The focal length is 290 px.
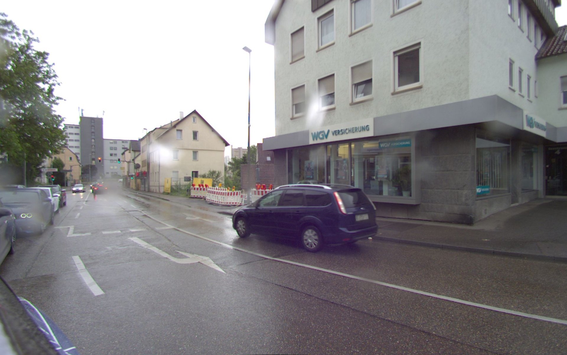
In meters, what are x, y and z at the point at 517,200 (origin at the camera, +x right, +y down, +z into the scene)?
(9.82, 0.96, 12.16)

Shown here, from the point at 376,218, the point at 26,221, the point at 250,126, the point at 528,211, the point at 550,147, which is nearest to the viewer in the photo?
the point at 376,218

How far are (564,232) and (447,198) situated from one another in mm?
2714

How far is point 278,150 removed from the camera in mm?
15878

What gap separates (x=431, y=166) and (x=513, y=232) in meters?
2.84

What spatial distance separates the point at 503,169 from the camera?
615 inches

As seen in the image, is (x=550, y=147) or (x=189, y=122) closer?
(x=550, y=147)

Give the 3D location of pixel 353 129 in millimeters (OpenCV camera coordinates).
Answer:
(2840, -1729, 11184)

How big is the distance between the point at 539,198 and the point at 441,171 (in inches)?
323

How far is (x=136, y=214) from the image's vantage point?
15748 mm

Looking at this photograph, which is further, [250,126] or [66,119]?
[66,119]

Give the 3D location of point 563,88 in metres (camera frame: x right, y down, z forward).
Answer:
(13.28, -4.01, 13.79)

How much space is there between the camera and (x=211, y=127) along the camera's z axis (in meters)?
44.1

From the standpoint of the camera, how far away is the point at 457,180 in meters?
8.99

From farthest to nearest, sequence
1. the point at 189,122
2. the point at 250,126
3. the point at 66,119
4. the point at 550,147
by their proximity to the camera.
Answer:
the point at 189,122, the point at 66,119, the point at 250,126, the point at 550,147

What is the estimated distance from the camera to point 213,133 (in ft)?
146

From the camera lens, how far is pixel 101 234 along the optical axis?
910cm

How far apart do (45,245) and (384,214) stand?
8234 mm

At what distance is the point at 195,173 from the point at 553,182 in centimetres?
3848

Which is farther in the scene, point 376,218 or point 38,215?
point 38,215

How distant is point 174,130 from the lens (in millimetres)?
41553

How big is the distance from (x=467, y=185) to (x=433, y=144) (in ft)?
5.22

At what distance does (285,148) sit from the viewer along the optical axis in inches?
595
